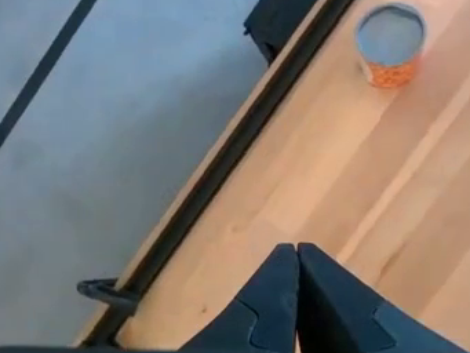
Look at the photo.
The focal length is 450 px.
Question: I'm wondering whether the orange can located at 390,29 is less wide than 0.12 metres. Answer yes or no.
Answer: yes

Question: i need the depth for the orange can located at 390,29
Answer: 0.420 metres

